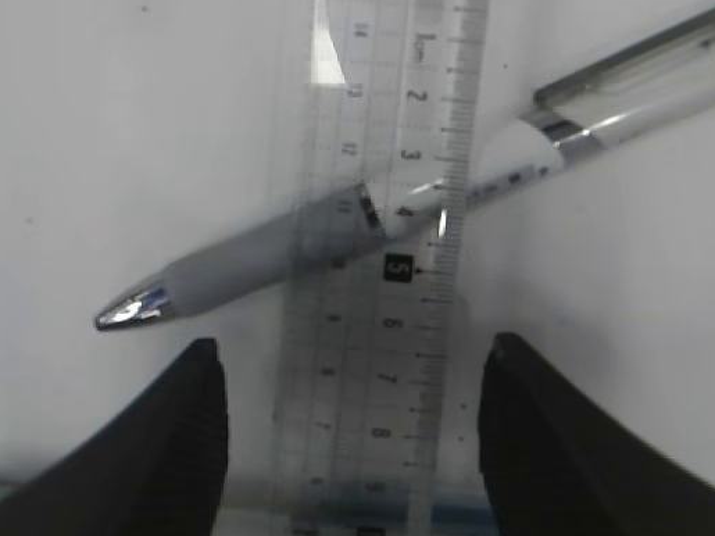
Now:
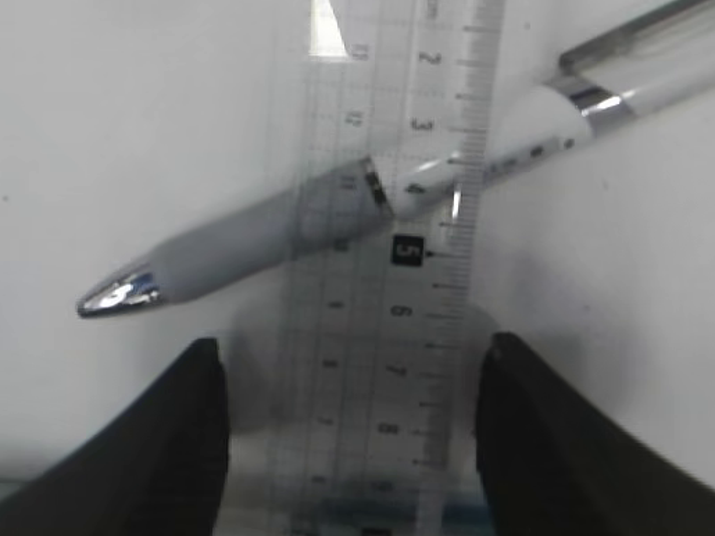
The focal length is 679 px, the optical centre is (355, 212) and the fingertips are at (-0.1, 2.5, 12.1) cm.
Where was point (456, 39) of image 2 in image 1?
[440, 79]
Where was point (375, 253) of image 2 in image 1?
[369, 270]
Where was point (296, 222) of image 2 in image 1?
[297, 243]
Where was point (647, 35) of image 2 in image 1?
[612, 74]
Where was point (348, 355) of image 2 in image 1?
[344, 364]
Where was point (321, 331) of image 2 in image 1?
[319, 342]
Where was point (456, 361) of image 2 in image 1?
[443, 369]
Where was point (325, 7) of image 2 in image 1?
[324, 51]
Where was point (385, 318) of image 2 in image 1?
[378, 330]
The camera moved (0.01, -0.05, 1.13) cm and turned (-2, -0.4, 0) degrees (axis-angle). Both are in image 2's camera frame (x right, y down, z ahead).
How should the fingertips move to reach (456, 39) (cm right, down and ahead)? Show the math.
Same point in image 1: (440, 79)
Lens distortion: small
Without the rotation = (440, 79) rotated by (2, 0.4, 0) degrees = (445, 54)
Shift in y = 54 - 39 = 15 px
Pixels from centre = 54 - 212 = -158 px
Depth = (focal length · move down - pixels from centre · move ahead) / shift = (679 · (-0.05) - (-158) · 1.13) / 15 = (-33.95 - (-178.54)) / 15 = 144.59 / 15 = 9.6 cm
Right of the camera = (x - centre x) · depth / focal length = (456 - 355) · 9.6 / 679 = 1.4 cm
Down from the camera = (y - centre y) · depth / focal length = (39 - 212) · 9.6 / 679 = -2.4 cm
Offset = (right, down, depth) - fingertips = (1.4, -2.4, 9.6) - (-0.1, 2.5, 12.1) = (1.5, -4.9, -2.5) cm
Between the fingers? no
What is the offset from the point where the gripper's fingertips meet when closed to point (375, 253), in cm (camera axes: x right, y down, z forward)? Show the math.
Same point in image 1: (369, 270)
Lens distortion: small
Without the rotation = (369, 270) rotated by (2, 0.4, 0) degrees = (374, 246)
Shift in y = 246 - 253 = -7 px, too small to triangulate
Depth ≈ 11.0 cm
Right of the camera = (x - centre x) · depth / focal length = (375 - 355) · 11.0 / 679 = 0.3 cm
Down from the camera = (y - centre y) · depth / focal length = (253 - 212) · 11.0 / 679 = 0.7 cm
Offset = (right, down, depth) - fingertips = (0.3, 0.7, 11.0) - (-0.1, 2.5, 12.1) = (0.4, -1.8, -1.1) cm
Between the fingers? no
